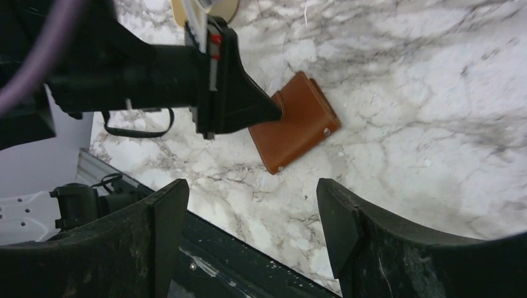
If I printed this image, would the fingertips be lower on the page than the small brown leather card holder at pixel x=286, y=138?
Yes.
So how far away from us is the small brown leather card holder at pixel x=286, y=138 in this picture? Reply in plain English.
Maybe 313 millimetres.
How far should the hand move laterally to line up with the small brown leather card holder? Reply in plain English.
Roughly 32 millimetres to the right for the small brown leather card holder.
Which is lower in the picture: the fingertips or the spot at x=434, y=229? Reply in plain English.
In the picture, the spot at x=434, y=229 appears lower than the fingertips.
